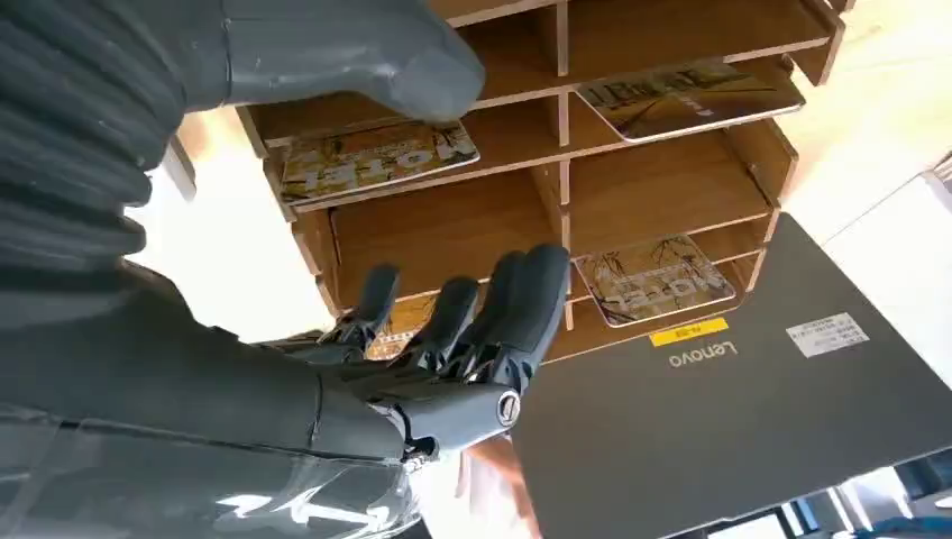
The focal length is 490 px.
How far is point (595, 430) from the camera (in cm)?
37.7
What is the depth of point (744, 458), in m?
0.358
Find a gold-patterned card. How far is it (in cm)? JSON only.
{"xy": [656, 280], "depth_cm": 20.5}
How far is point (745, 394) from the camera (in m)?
0.389
